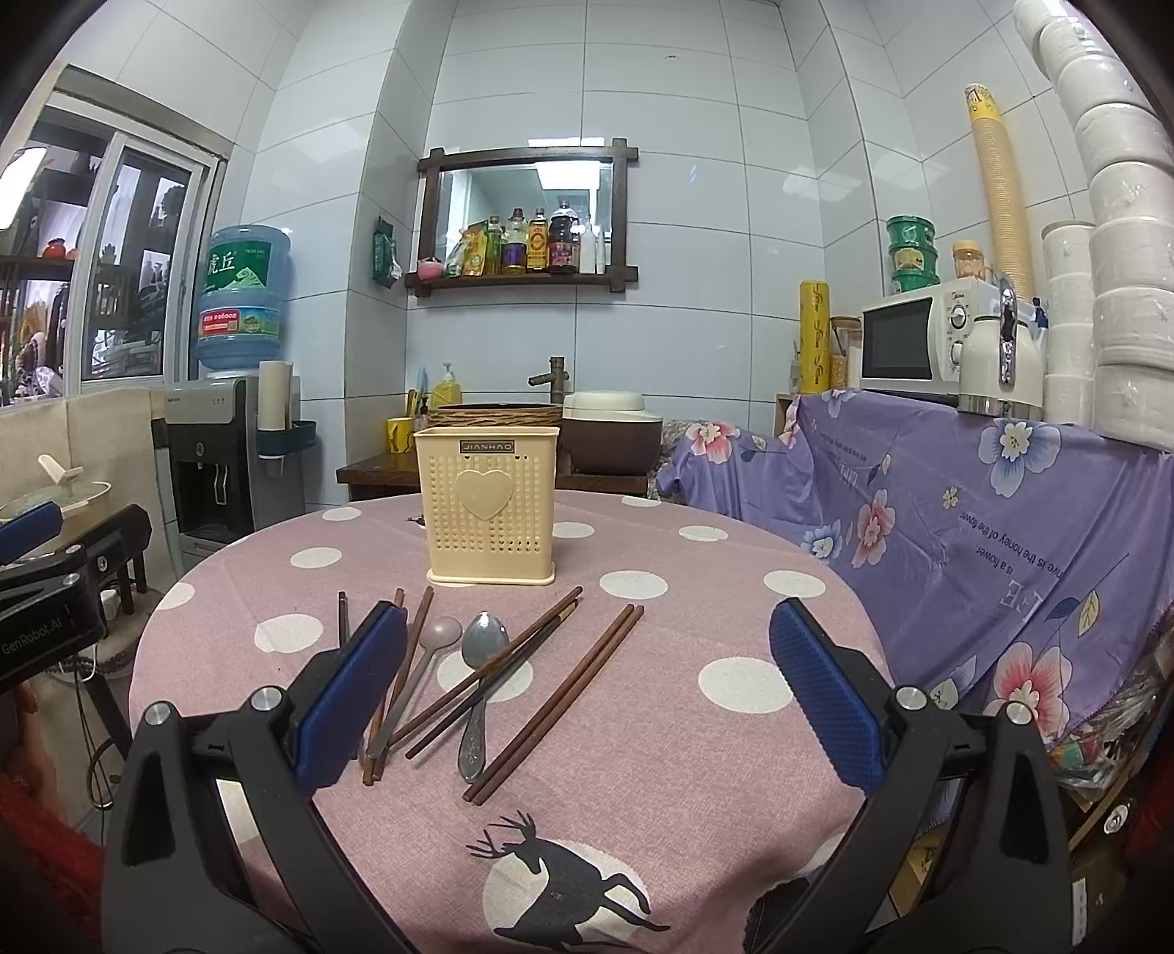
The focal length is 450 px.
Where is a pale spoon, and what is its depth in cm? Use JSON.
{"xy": [434, 639], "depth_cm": 31.6}
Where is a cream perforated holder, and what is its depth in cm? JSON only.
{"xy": [489, 507], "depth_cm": 42.9}
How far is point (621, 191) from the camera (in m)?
1.283
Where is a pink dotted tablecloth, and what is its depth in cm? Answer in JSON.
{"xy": [734, 771], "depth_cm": 19.8}
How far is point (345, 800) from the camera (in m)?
0.160
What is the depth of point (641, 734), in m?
0.233
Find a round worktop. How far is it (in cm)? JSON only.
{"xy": [661, 734], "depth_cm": 23.3}
